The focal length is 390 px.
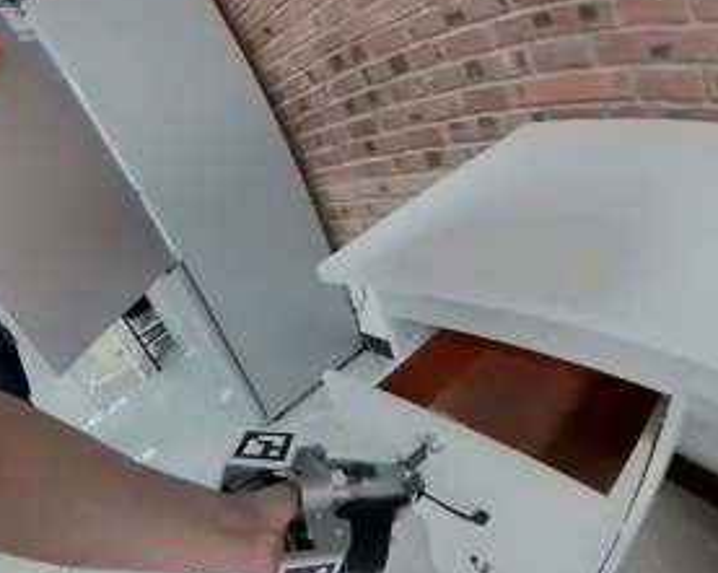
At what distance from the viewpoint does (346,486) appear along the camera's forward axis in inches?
12.94

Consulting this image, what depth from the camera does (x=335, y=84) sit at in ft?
3.73

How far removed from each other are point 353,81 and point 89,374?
7.039 feet

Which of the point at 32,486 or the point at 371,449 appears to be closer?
the point at 32,486

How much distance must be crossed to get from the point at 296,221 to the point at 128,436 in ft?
4.16

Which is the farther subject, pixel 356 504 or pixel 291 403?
pixel 291 403

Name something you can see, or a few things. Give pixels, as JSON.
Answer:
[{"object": "open drawer", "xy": [524, 405]}]

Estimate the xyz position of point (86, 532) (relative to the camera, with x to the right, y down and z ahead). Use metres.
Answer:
(-0.158, 0.147, 0.165)

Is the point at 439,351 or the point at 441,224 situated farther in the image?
the point at 439,351

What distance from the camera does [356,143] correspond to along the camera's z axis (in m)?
1.22

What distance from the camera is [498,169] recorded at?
0.61 meters

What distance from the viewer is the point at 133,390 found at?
1946mm

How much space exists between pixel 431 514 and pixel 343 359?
0.92m

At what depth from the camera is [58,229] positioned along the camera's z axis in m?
0.71

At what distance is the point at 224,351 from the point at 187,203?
1.530 ft

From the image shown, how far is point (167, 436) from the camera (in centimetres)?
146.7

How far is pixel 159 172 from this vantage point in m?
1.01

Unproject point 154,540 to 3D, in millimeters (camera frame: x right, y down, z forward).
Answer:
(-125, 165, 196)
